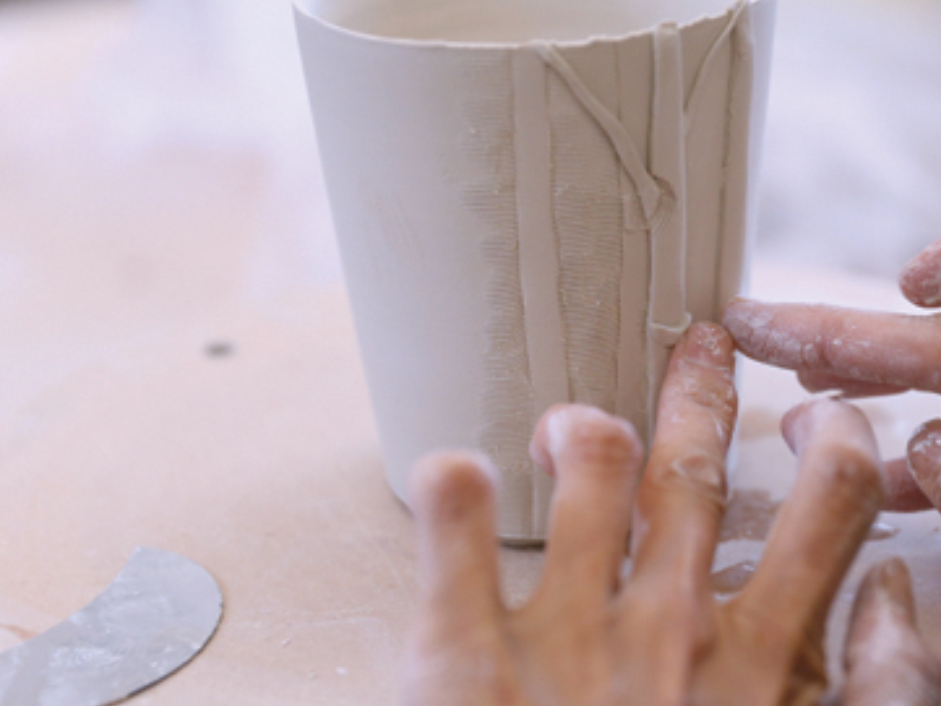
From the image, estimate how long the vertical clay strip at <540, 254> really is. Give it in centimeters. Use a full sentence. From one end to the other, the vertical clay strip at <540, 254> is roughly 10.6 cm.
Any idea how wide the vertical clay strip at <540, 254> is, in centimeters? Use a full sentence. A gripper closing on the vertical clay strip at <540, 254> needs an opening of about 0.8 cm.
